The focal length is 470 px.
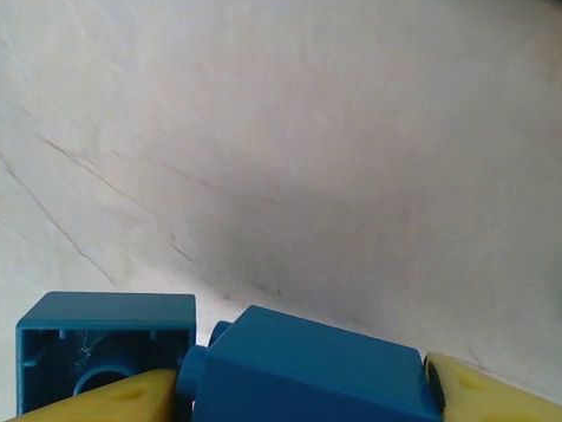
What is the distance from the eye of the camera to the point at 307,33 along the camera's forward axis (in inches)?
5.33

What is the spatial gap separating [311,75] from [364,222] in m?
0.05

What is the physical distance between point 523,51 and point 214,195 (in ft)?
0.31

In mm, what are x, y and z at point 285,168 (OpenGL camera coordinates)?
(1, 13, -138)

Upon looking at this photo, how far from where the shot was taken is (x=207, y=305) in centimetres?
14.4

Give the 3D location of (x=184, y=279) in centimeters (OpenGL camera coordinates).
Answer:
(-3.0, -2.1, -14.5)

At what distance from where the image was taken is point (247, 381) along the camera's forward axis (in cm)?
7.0

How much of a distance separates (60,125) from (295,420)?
12.6 centimetres

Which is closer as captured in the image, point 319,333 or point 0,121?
point 319,333

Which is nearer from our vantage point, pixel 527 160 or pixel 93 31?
pixel 527 160

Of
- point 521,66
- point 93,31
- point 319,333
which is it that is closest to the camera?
point 319,333

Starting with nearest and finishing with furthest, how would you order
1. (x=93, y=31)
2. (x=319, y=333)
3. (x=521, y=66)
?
(x=319, y=333)
(x=521, y=66)
(x=93, y=31)

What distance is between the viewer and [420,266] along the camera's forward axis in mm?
131

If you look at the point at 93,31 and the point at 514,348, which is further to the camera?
the point at 93,31

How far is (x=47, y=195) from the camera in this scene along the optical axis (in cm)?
15.4

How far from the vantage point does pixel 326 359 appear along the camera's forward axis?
78 mm

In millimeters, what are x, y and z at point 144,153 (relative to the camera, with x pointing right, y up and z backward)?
(-43, 18, -147)

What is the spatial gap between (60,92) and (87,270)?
5.9 cm

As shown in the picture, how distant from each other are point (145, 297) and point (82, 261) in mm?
62

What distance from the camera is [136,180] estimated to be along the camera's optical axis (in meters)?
0.15

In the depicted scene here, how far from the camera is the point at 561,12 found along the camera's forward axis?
0.12 m

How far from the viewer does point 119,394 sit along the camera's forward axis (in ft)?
0.26

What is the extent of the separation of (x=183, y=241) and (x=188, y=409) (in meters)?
0.07
